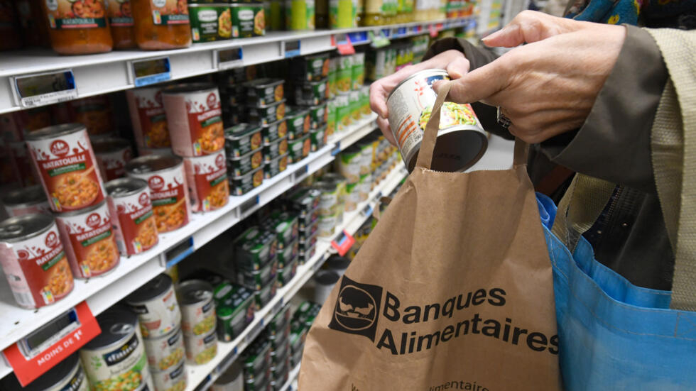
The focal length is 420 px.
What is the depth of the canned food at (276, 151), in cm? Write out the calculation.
Edges: (263, 155), (287, 143)
Actual span ≈ 10.3 cm
Span in the image = sqrt((287 - 263)^2 + (155 - 143)^2) = 27 px
Distance from the camera = focal length * actual span / span in the image = 420 * 10.3 / 27 = 160.2 cm
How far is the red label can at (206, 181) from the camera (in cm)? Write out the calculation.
Edges: (204, 155), (213, 211)
Actual span ≈ 17.4 cm
Span in the image = sqrt((213 - 204)^2 + (211 - 155)^2) = 57 px
Distance from the camera = focal length * actual span / span in the image = 420 * 17.4 / 57 = 128.2 cm
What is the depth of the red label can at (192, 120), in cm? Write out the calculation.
Edges: (192, 83), (192, 157)
Actual span ≈ 21.2 cm
Span in the image = 157 - 83 = 74 px
Distance from the camera = focal length * actual span / span in the image = 420 * 21.2 / 74 = 120.3 cm
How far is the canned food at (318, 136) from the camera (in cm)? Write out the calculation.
Edges: (324, 124), (311, 151)
Actual span ≈ 13.7 cm
Span in the image = sqrt((324 - 311)^2 + (151 - 124)^2) = 30 px
Distance from the camera = focal length * actual span / span in the image = 420 * 13.7 / 30 = 191.8 cm
